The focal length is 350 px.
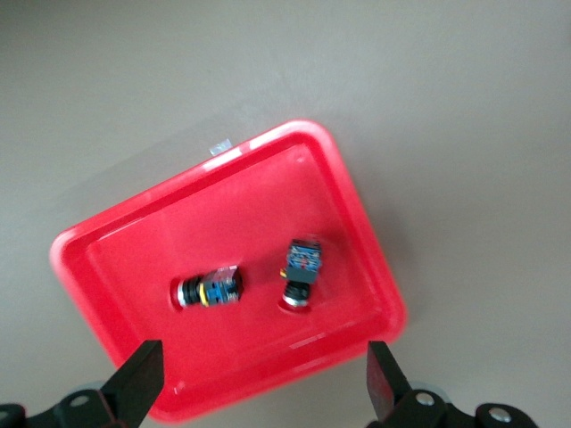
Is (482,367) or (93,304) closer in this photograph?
(93,304)

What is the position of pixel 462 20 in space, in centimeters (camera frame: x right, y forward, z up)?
(17.0, 33.3, 19.2)

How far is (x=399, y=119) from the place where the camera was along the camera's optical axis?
1.167 ft

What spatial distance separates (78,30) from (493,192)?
1.518ft

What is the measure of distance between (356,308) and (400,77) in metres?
0.256

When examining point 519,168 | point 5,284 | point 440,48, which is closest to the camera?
point 440,48

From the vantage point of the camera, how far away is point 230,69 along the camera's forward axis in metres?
0.351

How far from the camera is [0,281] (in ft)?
1.348

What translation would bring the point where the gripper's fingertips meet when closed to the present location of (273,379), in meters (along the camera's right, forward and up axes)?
(-0.007, 0.231, -0.123)

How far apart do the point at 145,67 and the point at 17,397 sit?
0.447m

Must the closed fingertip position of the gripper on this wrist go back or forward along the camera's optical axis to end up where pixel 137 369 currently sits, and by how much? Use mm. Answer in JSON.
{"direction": "back", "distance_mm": 39}

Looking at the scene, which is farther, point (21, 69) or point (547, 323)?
point (547, 323)

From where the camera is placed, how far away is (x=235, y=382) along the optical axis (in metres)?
0.410

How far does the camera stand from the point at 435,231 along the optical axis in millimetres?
380

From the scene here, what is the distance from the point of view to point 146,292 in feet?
1.331

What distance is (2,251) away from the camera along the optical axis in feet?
1.320

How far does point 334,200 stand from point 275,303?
13.9 cm

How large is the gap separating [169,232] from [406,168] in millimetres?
269

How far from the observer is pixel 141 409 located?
12.9 cm

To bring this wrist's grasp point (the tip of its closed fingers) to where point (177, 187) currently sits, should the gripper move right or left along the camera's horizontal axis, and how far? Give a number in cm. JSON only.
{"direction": "left", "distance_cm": 10.2}

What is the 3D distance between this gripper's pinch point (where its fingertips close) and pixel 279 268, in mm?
230

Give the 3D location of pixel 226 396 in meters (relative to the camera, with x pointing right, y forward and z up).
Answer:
(-0.073, 0.403, -0.210)

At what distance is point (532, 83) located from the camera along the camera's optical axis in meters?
0.343

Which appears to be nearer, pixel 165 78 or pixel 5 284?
pixel 165 78

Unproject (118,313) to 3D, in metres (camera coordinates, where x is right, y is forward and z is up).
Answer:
(-0.202, 0.407, -0.113)

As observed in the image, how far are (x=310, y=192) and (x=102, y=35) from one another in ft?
0.876

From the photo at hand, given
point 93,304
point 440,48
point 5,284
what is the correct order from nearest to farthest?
point 440,48
point 93,304
point 5,284
